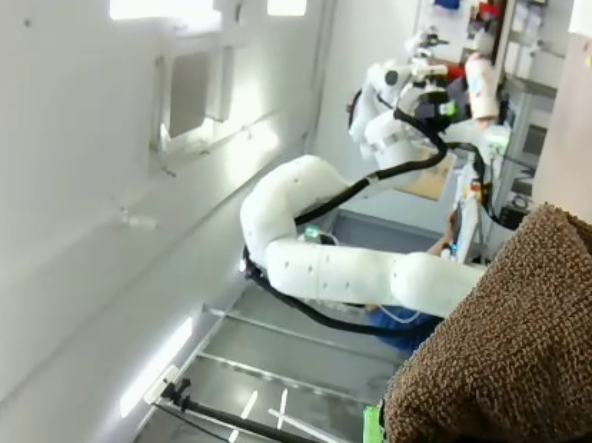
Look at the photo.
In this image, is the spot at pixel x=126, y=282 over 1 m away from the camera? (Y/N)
Y
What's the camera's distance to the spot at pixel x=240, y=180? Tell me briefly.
Approximately 4.21 m.
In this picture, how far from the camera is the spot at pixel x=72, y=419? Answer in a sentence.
The depth is 2.49 m.
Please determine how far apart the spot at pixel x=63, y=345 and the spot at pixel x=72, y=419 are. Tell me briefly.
Roughly 0.48 m in a straight line.
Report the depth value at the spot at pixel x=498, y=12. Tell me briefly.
Roughly 2.05 m.
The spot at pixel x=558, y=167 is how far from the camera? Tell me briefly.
Around 0.85 m.
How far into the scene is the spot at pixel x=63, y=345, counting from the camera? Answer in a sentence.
The depth is 2.35 m.
